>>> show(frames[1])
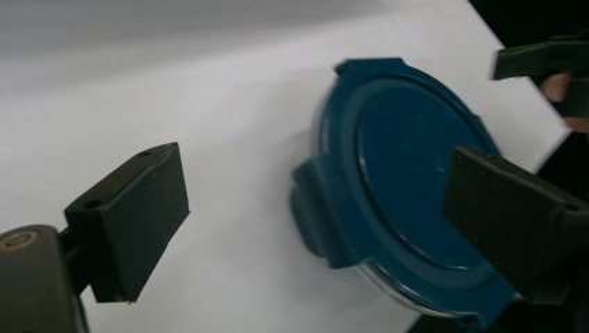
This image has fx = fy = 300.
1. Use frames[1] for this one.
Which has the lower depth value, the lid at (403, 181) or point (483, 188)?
point (483, 188)
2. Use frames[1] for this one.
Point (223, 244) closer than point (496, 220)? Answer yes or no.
no
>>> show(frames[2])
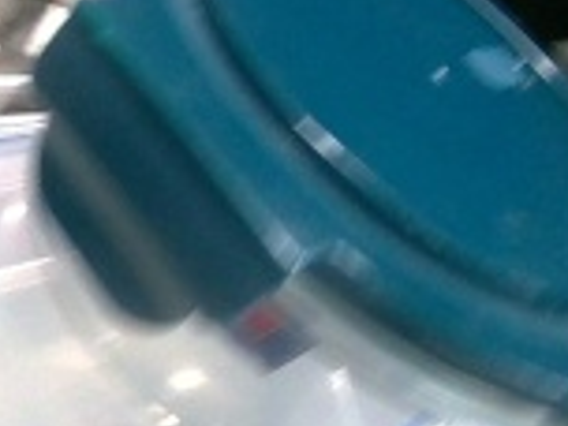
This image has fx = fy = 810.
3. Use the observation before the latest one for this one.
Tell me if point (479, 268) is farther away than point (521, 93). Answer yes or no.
no
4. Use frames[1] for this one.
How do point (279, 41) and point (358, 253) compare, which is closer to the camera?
point (358, 253)
